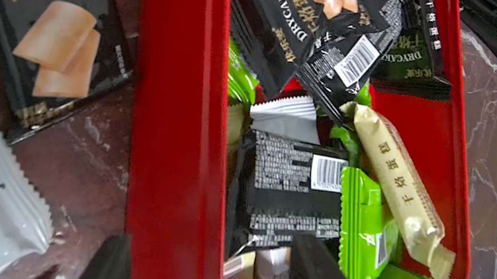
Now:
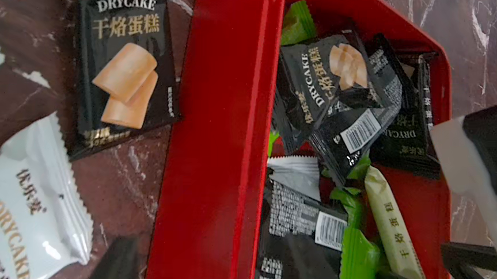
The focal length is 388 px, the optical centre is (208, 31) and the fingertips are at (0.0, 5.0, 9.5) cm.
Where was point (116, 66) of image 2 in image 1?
[42, 30]
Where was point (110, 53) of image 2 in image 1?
[32, 16]
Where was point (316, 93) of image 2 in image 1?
[297, 27]
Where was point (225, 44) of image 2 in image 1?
out of view
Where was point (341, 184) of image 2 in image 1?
[338, 122]
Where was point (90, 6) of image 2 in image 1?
out of view
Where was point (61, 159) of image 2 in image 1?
out of view
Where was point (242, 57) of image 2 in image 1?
out of view
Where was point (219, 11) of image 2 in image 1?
out of view
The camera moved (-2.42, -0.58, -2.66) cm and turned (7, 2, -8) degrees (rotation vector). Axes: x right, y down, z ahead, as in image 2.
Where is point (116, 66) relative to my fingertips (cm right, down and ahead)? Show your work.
Match in image 1: (42, 30)
Lens distortion: small
With the camera's turn undone = (42, 30) rotated by (-7, -2, 8) degrees = (24, 53)
Shift in x = 24 - 116 = -92 px
Pixels from centre = 24 - 208 = -184 px
Depth = (focal length * move right - pixels from centre * move ahead) / shift = (388 * (-2.42) - (-184) * (-2.66)) / (-92) = (-938.96 - 489.44) / (-92) = -1428.4 / (-92) = 15.5 cm
Right of the camera = (x - centre x) * depth / focal length = (116 - 208) * 15.5 / 388 = -3.7 cm
Down from the camera = (y - centre y) * depth / focal length = (66 - 31) * 15.5 / 388 = 1.4 cm
From the fingertips = (right, down, depth) - fingertips = (-3.7, 1.4, 15.5) - (0.0, 5.0, 9.5) = (-3.7, -3.6, 6.0) cm
If I closed now, would that point be between the fingertips? no
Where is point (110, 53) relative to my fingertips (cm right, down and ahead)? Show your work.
Match in image 1: (32, 16)
Lens distortion: small
With the camera's turn undone = (32, 16) rotated by (-7, -2, 8) degrees = (16, 38)
Shift in x = 16 - 110 = -94 px
Pixels from centre = 16 - 208 = -192 px
Depth = (focal length * move right - pixels from centre * move ahead) / shift = (388 * (-2.42) - (-192) * (-2.66)) / (-94) = (-938.96 - 510.72) / (-94) = -1449.68 / (-94) = 15.4 cm
Right of the camera = (x - centre x) * depth / focal length = (110 - 208) * 15.4 / 388 = -3.9 cm
Down from the camera = (y - centre y) * depth / focal length = (53 - 31) * 15.4 / 388 = 0.9 cm
From the fingertips = (right, down, depth) - fingertips = (-3.9, 0.9, 15.4) - (0.0, 5.0, 9.5) = (-3.9, -4.1, 5.9) cm
If I closed now, would that point be between the fingertips? no
